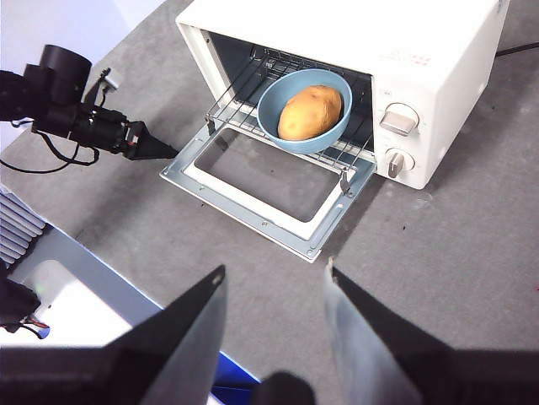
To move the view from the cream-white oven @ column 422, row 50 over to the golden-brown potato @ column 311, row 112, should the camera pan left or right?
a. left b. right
a.
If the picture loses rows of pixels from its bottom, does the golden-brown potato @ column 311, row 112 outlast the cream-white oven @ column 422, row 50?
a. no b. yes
a.
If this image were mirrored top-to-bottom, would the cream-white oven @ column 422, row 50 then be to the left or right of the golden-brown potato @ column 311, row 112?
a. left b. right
b.
